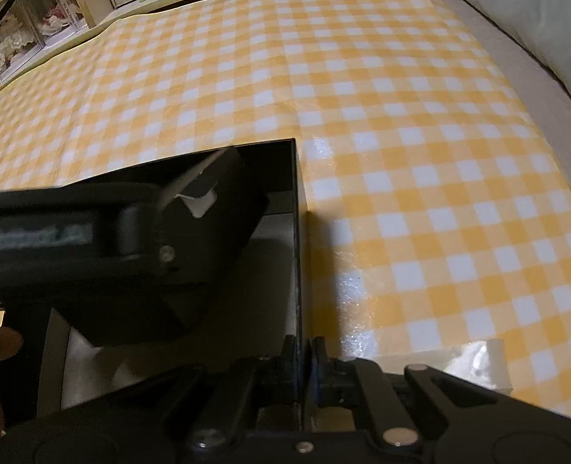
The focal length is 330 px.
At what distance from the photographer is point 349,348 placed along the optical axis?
0.178 meters

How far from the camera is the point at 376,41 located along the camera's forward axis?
328 mm

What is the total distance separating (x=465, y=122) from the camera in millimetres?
253

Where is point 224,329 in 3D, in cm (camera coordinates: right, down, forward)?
(-3.3, 5.2, 17.0)

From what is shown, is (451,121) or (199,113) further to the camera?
(199,113)

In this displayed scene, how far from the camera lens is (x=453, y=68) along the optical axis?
0.972 ft

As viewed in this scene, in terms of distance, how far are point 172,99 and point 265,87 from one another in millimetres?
105

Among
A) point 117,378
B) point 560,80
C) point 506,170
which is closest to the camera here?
point 117,378

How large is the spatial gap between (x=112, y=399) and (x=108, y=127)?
34.9 centimetres

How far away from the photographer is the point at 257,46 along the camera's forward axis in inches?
13.50

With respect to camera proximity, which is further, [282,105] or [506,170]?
[282,105]

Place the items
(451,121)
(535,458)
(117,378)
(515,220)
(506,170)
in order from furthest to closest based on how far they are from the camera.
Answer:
1. (451,121)
2. (506,170)
3. (515,220)
4. (117,378)
5. (535,458)

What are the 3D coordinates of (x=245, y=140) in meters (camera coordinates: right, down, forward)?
(-0.035, -0.078, 0.273)

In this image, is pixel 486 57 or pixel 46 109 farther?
pixel 46 109

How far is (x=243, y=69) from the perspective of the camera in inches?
12.84

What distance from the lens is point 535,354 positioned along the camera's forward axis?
153 mm

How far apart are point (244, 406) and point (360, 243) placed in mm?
161

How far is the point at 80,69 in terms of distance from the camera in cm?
40.8

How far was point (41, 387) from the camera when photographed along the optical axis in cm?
15.0

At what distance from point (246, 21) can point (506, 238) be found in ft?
1.324

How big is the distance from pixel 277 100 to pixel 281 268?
0.181 m

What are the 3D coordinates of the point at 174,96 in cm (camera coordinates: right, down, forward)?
(-12.3, -15.1, 32.7)

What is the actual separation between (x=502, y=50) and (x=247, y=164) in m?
0.399
